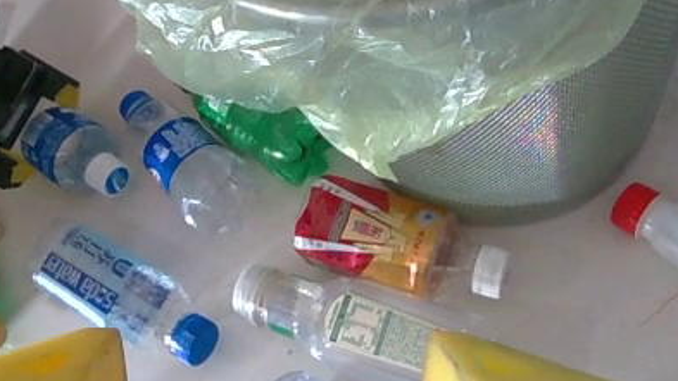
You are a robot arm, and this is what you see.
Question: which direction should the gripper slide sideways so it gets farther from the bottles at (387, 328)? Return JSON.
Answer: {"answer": "left"}

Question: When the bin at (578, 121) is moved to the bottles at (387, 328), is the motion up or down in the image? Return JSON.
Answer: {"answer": "down"}

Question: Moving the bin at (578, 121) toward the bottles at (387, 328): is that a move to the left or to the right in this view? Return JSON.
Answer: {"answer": "left"}

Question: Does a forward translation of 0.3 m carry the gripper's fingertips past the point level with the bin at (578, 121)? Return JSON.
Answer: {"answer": true}

